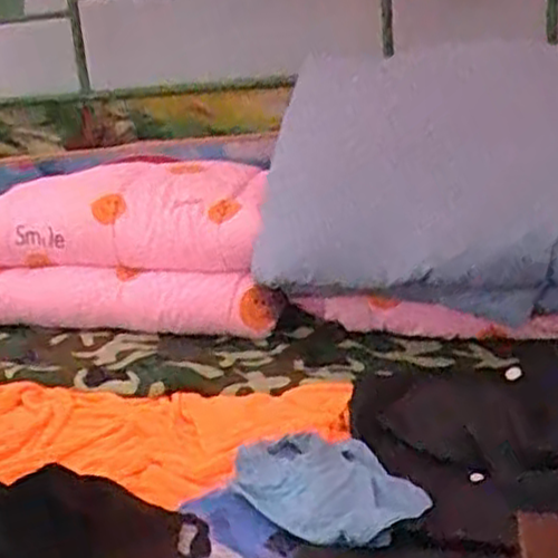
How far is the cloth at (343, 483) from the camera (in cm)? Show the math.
Opposite edges: (257, 443), (387, 545)
True size ≈ 20.7 cm
Size in pixels = sqrt((387 - 257)^2 + (545 - 443)^2) = 165 px
Focal length ≈ 830 px
Distance from the camera = focal length * true size / size in pixels = 830 * 20.7 / 165 = 104.1 cm
